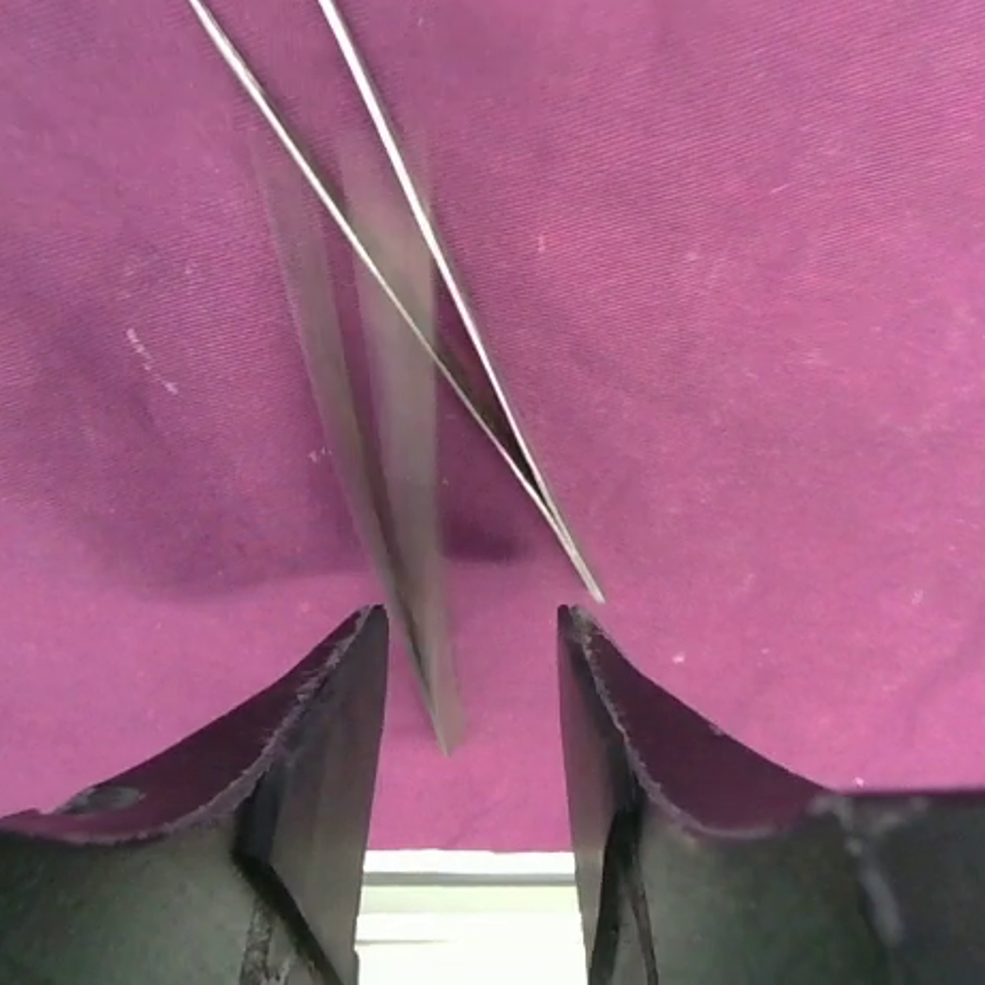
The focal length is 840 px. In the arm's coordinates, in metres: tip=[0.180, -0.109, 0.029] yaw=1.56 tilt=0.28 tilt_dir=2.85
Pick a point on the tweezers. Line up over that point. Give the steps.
Tweezers: pixel (400, 248)
Going straight down, the gripper lands at: (470, 557)
Offset right in the picture: about -0.010 m
Offset up in the picture: about 0.062 m
Picture right, in the arm's axes = (cos(yaw), sin(yaw)) = (cos(1.56), sin(1.56)) = (0.011, 1.000)
Picture up, in the arm's axes = (-sin(yaw), cos(yaw)) = (-1.000, 0.011)
Move = offset right * picture right + offset up * picture up = -0.010 * (0.011, 1.000) + 0.062 * (-1.000, 0.011) = (-0.062, -0.009) m
New position = tip + move = (0.180, -0.109) + (-0.062, -0.009) = (0.118, -0.118) m
Length of the move = sqrt((-0.062)^2 + (-0.009)^2) = 0.063 m
Lined up to begin with (within 0.02 m)? 0.063 >= 0.02, so no
